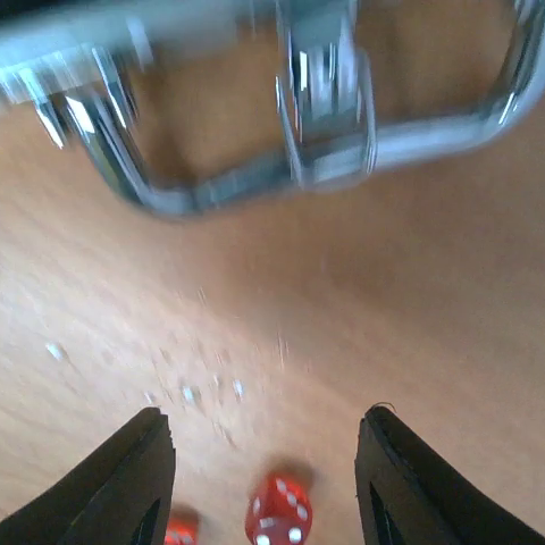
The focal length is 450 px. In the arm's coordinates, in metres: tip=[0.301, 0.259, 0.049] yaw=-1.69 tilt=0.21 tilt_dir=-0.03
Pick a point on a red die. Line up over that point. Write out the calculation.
Red die: pixel (278, 517)
Going straight down, the gripper lands at: (266, 357)
Offset right in the picture ≈ 0.003 m
Offset up in the picture ≈ -0.045 m
Picture right, in the arm's axes = (cos(yaw), sin(yaw)) = (cos(-1.69), sin(-1.69)) = (-0.119, -0.993)
Picture up, in the arm's axes = (-sin(yaw), cos(yaw)) = (0.993, -0.119)
Move = offset right × picture right + offset up × picture up = 0.003 × (-0.119, -0.993) + (-0.045) × (0.993, -0.119) = (-0.045, 0.002) m
Target = tip + move = (0.301, 0.259) + (-0.045, 0.002) = (0.256, 0.261) m
Distance to move = √((-0.045)² + 0.002²) = 0.045 m
Lined up before moving (within 0.02 m)? 0.045 ≥ 0.02, so no
